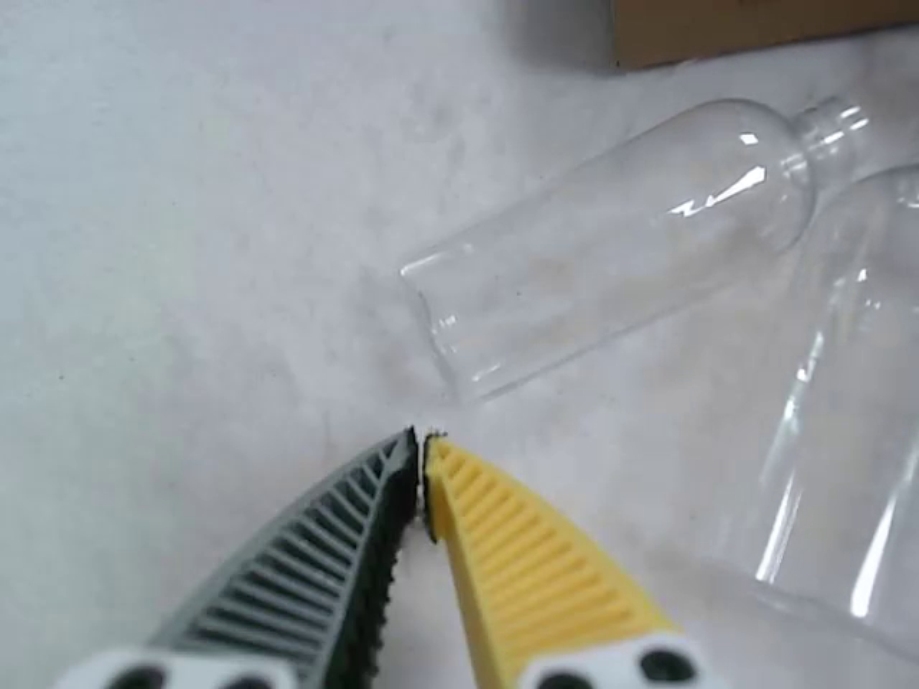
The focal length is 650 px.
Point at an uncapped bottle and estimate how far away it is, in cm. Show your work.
Location: (618, 251)
Edges: (430, 335), (902, 99)
Span in the image = sqrt((902 - 430)^2 + (335 - 99)^2) = 528 px
Real span ≈ 13.6 cm
Depth = focal length * real span / span in the image = 650 * 13.6 / 528 = 16.7 cm
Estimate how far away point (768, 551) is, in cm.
14.0
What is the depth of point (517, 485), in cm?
12.0
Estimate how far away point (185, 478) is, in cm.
18.8
